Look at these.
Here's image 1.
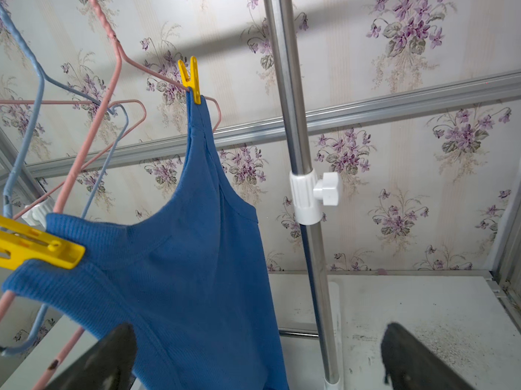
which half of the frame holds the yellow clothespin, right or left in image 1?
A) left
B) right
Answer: A)
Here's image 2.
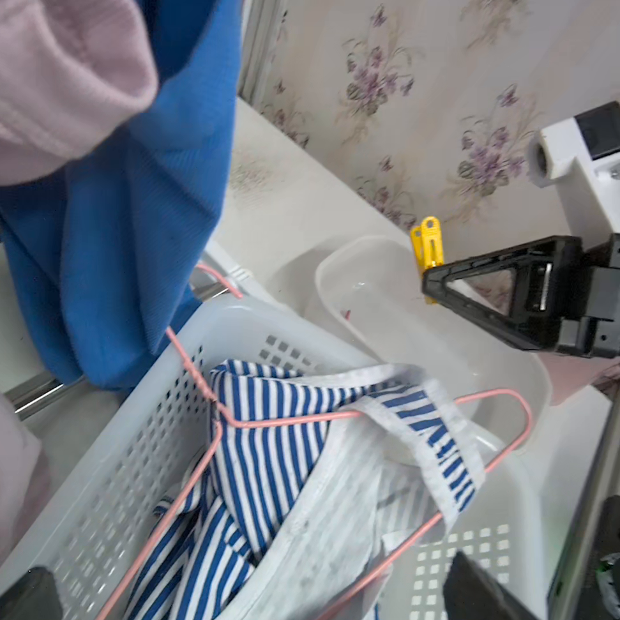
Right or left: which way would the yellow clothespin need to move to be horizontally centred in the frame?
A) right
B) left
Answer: B)
